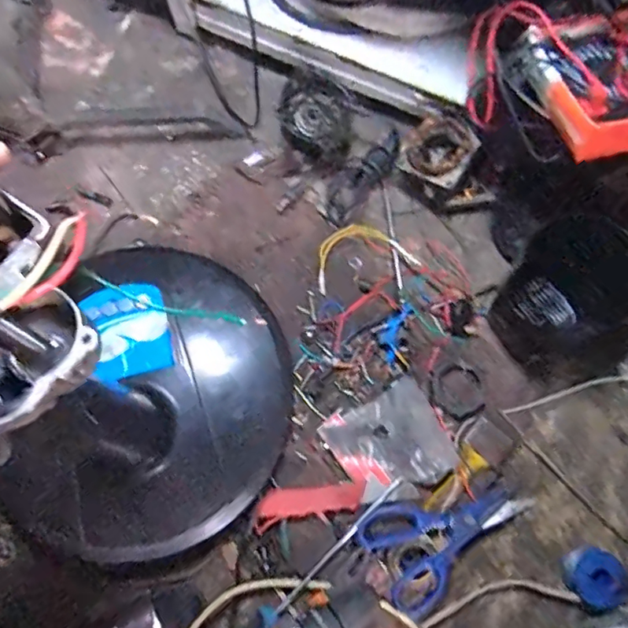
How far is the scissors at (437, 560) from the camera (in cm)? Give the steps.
Edges: (502, 488), (392, 605)
Real size across the line of sight ≈ 17.2 cm
Size in the image = √((502 - 392)² + (605 - 488)²) = 161 px
Focal length ≈ 520 px
Depth = focal length × real size / size in the image = 520 × 17.2 / 161 = 55.6 cm
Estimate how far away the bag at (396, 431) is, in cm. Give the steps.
Edges: (346, 473), (438, 418)
Real size across the line of sight ≈ 11.6 cm
Size in the image = √((438 - 346)² + (473 - 418)²) = 107 px
Depth = focal length × real size / size in the image = 520 × 11.6 / 107 = 56.4 cm
